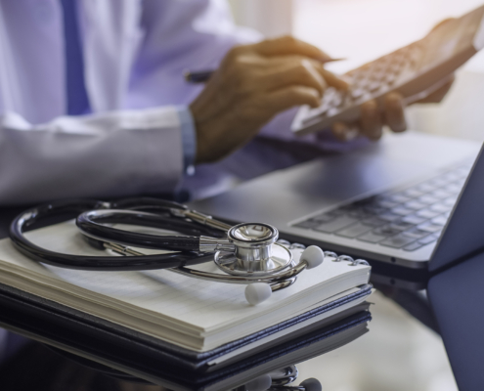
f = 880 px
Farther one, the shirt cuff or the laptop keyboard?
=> shirt cuff
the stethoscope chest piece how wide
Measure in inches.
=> 1.5
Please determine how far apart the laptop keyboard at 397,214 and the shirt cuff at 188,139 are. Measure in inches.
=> 10.3
